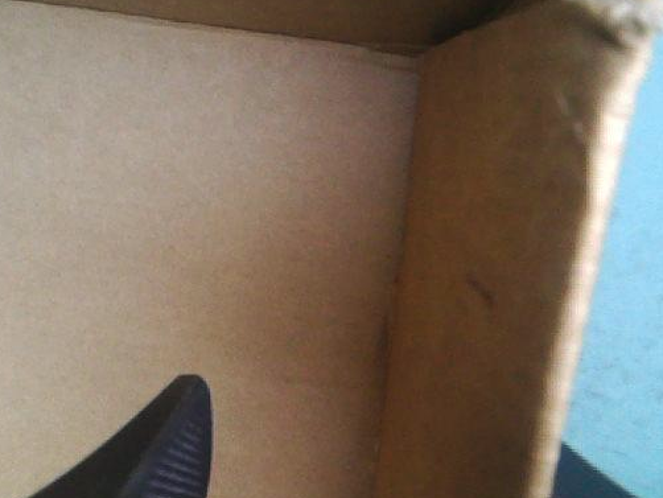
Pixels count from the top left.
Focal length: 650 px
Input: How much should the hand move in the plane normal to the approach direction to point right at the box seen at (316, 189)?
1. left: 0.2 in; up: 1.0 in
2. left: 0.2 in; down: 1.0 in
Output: 1
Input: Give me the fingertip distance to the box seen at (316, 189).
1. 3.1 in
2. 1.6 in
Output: 1
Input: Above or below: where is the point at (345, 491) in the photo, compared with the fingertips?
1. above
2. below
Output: 2
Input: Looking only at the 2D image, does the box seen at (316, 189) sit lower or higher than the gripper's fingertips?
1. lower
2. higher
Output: 2
